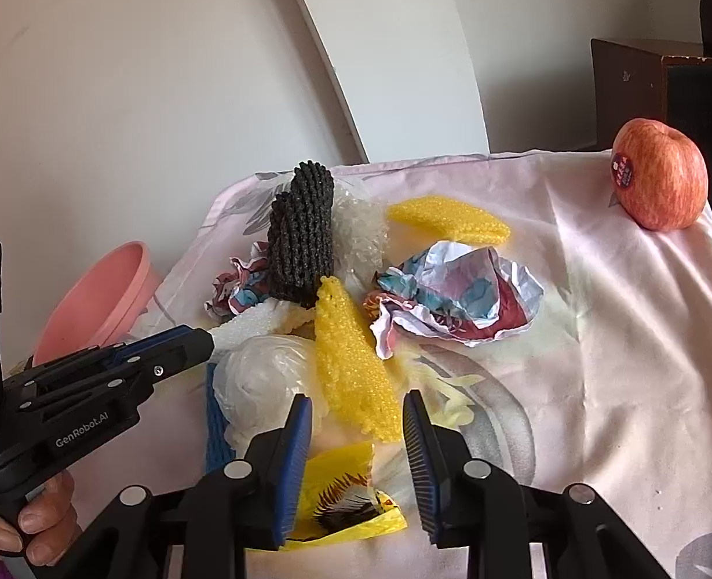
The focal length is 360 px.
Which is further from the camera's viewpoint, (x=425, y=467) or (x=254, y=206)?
(x=254, y=206)

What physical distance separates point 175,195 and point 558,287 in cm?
78.0

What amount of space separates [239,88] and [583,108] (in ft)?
3.542

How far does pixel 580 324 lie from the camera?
0.170 m

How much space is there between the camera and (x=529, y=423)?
0.476 feet

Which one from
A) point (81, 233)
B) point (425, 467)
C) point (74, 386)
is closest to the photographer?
point (425, 467)

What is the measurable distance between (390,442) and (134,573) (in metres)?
0.136

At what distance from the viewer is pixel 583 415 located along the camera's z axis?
13.6cm

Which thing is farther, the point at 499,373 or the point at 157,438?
the point at 157,438

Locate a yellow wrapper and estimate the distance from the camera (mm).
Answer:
(342, 496), 125 mm

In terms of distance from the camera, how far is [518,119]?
929 mm

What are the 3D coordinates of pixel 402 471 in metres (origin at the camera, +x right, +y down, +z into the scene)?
(0.022, 0.085, 0.150)

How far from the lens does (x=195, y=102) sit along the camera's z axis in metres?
0.610

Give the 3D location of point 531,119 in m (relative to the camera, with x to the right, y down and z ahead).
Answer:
(0.548, -0.544, 0.934)

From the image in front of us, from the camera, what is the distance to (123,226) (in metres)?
0.718

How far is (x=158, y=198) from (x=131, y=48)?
359 millimetres

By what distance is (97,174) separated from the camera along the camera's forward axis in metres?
0.620

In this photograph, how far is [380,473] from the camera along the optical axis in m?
0.152
